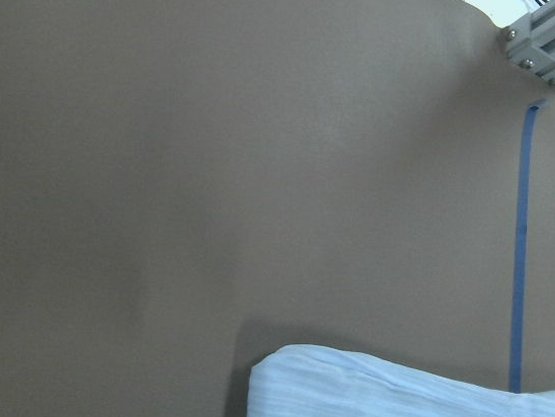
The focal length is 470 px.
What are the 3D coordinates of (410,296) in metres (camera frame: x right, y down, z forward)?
(0.080, 0.052, 0.280)

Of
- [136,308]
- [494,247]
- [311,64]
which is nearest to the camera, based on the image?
[136,308]

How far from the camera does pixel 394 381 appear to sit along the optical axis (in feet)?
0.81

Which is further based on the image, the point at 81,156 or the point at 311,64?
the point at 311,64

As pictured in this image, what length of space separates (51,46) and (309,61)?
0.14 metres

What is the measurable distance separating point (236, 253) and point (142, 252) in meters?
0.05

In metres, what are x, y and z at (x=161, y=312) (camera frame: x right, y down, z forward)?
(-0.055, 0.049, 0.225)

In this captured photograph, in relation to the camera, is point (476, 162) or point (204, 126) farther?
point (476, 162)

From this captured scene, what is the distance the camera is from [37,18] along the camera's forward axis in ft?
0.77

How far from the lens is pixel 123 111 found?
241 millimetres

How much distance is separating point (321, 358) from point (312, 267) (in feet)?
0.17

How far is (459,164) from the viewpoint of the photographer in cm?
32.0

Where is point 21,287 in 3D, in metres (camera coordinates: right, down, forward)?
(-0.109, 0.034, 0.206)

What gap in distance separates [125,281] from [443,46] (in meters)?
0.28

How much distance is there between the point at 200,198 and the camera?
0.804 ft

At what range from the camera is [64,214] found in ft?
0.72

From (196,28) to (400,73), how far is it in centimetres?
14.1

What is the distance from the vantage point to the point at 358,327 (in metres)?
0.26

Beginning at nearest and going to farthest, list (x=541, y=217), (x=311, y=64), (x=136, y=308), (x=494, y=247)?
(x=136, y=308)
(x=311, y=64)
(x=494, y=247)
(x=541, y=217)

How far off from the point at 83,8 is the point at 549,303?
1.131 feet

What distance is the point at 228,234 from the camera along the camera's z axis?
24.7 centimetres

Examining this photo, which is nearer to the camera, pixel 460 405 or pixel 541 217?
pixel 460 405

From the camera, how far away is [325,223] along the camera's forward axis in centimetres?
27.0
